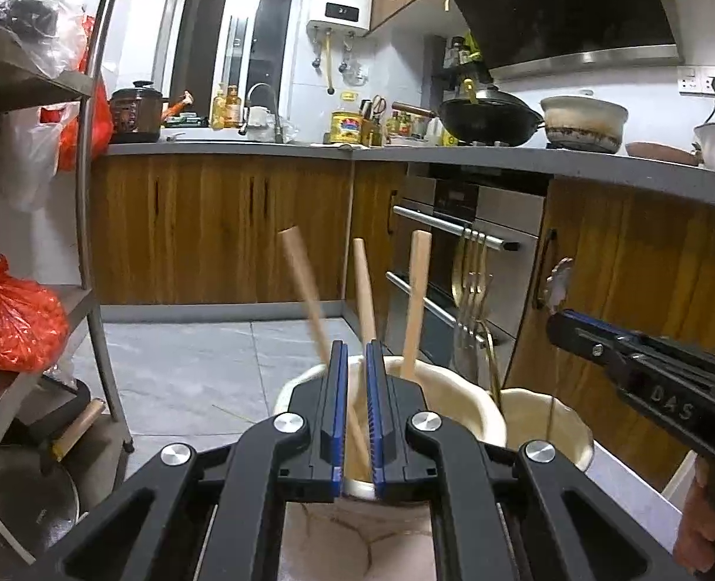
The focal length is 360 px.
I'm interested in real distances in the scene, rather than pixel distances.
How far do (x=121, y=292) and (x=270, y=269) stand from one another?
2.272 ft

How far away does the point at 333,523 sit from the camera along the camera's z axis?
10.0 cm

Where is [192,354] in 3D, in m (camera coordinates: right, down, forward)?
(-0.632, 0.255, 1.285)

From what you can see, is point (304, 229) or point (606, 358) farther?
point (304, 229)

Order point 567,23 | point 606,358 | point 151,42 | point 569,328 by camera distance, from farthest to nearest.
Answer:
point 151,42 → point 567,23 → point 569,328 → point 606,358

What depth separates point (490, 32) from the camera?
1.119 m

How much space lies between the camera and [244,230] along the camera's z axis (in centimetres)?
145.7

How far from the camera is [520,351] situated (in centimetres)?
66.6

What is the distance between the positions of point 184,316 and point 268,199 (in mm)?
639

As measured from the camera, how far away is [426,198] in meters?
0.984

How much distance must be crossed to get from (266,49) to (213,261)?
137.1cm

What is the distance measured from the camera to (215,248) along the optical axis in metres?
1.438

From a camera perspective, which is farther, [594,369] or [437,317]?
[437,317]

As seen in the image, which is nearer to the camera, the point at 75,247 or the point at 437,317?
the point at 437,317

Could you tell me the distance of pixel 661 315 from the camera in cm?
37.7

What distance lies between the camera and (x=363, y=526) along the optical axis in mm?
98

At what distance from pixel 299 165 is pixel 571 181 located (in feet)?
3.805

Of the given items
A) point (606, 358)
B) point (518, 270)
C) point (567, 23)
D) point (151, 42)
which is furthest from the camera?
point (151, 42)

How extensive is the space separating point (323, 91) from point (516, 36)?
1.182m

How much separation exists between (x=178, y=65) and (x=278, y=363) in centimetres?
178.7

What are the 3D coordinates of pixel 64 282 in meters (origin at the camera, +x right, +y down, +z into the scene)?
(-1.119, -0.008, 1.050)

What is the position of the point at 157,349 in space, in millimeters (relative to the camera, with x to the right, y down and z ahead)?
(-788, 246, 1265)

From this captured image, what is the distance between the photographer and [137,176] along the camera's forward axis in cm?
121.6
